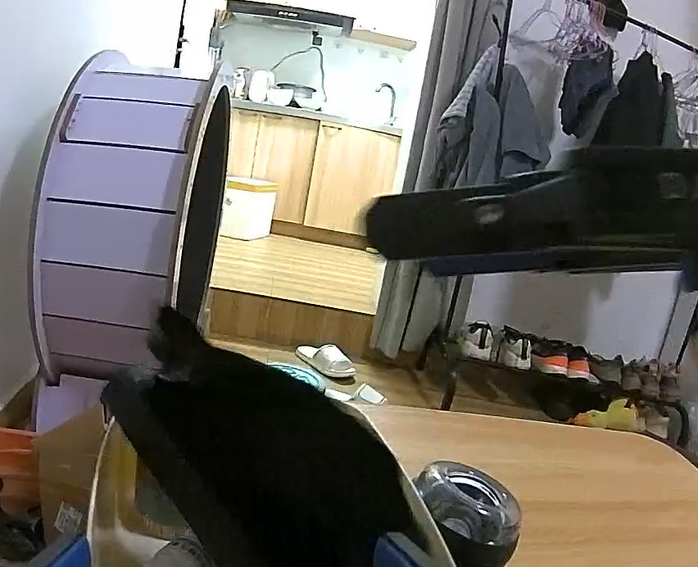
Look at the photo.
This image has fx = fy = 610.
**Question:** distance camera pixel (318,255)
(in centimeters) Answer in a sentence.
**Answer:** In camera coordinates, pixel (318,255) has a depth of 319.1 cm.

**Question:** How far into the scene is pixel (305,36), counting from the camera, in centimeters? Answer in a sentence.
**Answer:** From the viewpoint of this photo, pixel (305,36) is 383.4 cm away.

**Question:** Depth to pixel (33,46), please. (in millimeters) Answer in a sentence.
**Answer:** Relative to the camera, pixel (33,46) sits at a depth of 1083 mm.

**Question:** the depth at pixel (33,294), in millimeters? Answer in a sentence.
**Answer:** From the lens, pixel (33,294) is about 1009 mm away.

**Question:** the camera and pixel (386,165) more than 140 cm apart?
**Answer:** yes

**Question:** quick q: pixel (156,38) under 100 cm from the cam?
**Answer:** no

